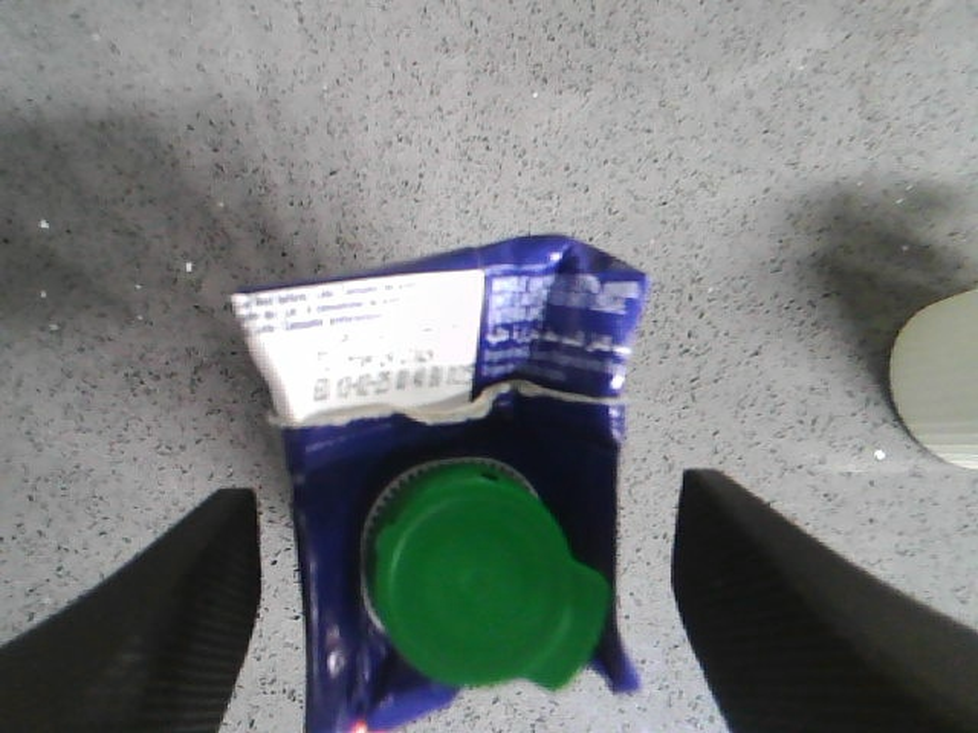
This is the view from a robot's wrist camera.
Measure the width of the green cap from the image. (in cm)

about 4.0 cm

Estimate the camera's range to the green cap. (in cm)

about 11.3 cm

